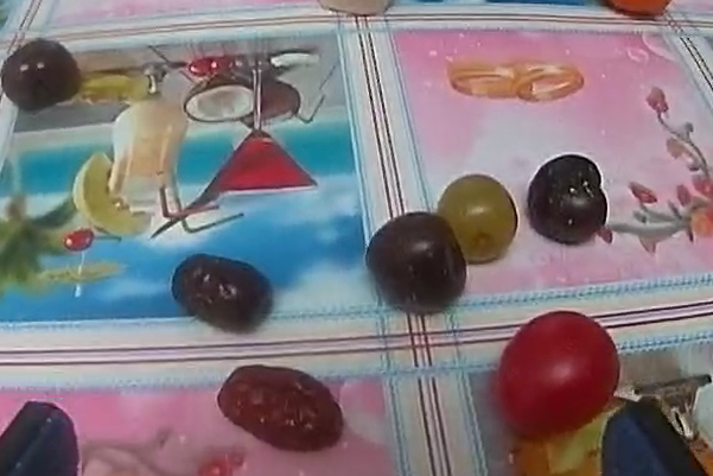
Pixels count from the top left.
<question>If my eyes are on the wrinkled date and I'm where the camera is, should I glance left or right to spot the smooth red tomato near (555,373)?</question>
<answer>right</answer>
<question>To make the centring error on the smooth red tomato near (555,373) worse, should the camera be rotated left or right?</question>
<answer>left</answer>
